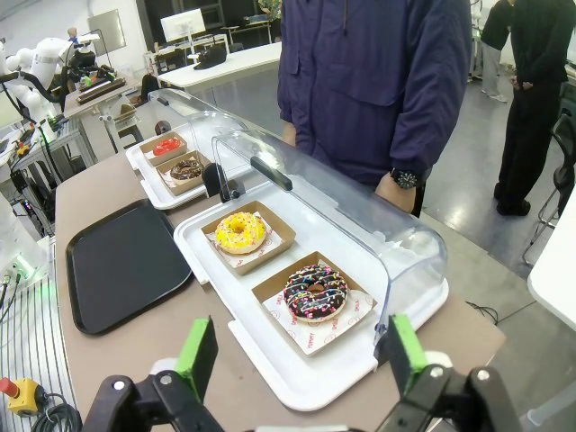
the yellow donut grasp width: 9 centimetres.
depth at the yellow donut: 57 centimetres.
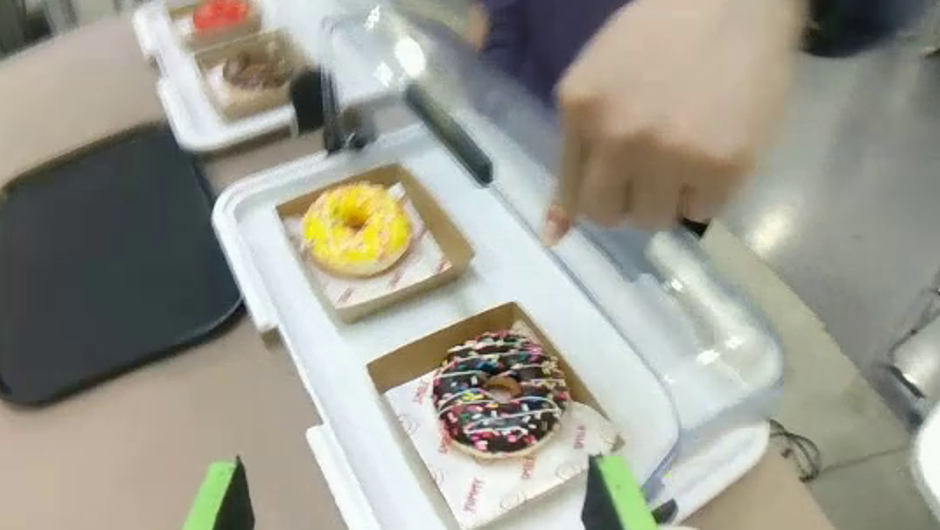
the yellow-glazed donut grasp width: 9 centimetres.
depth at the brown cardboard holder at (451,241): 50 centimetres.
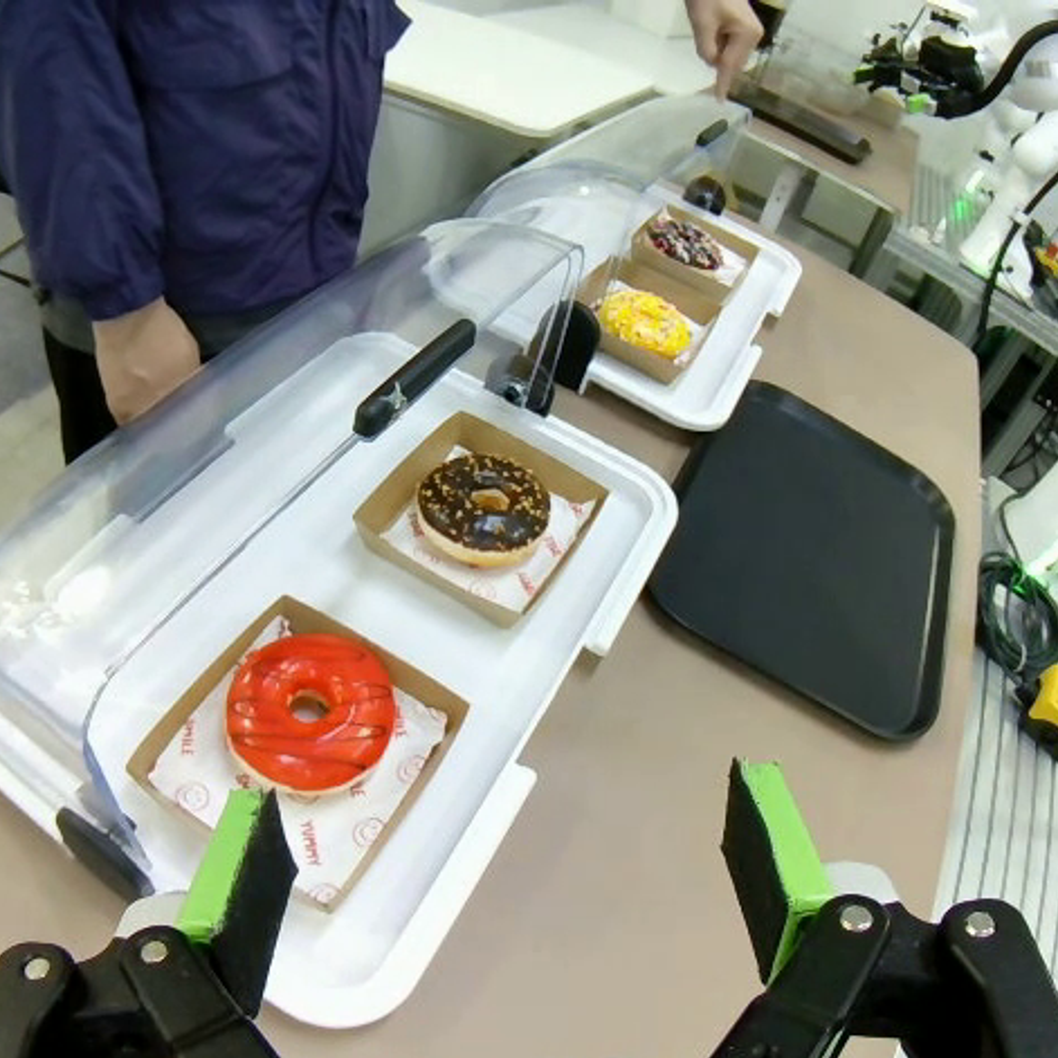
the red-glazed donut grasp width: 9 centimetres.
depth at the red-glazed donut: 41 centimetres.
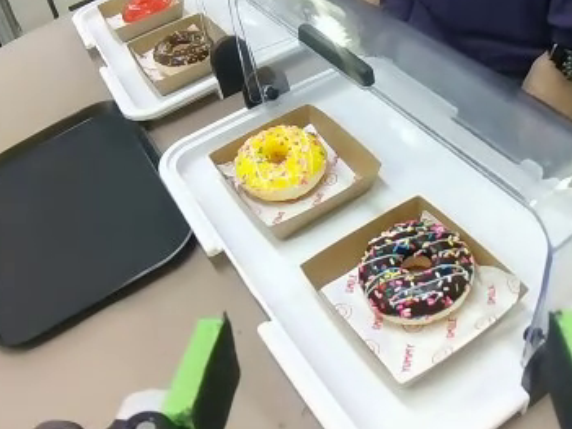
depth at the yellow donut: 57 centimetres.
